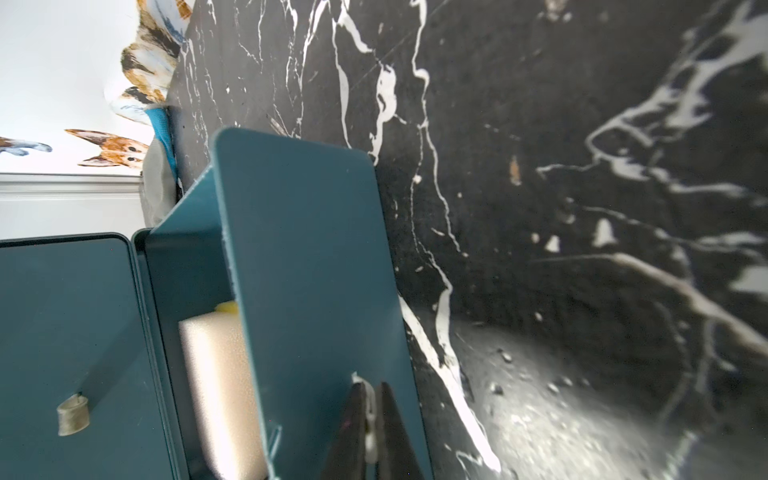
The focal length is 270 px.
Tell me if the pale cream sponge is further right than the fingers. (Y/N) N
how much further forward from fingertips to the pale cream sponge Approximately 71 millimetres.
